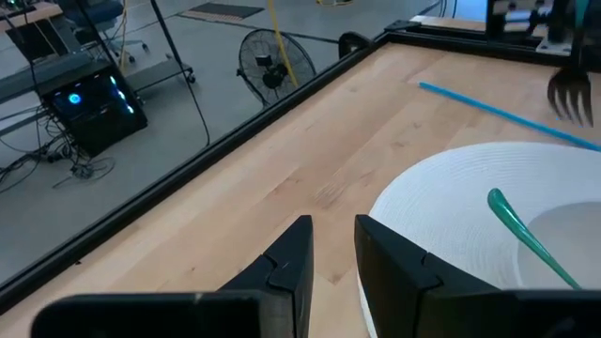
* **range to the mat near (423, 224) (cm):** 32
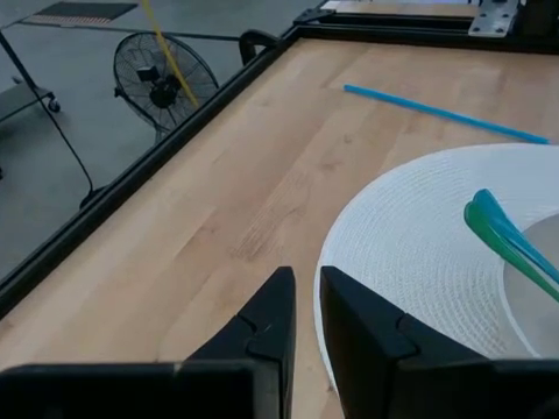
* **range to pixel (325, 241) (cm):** 35
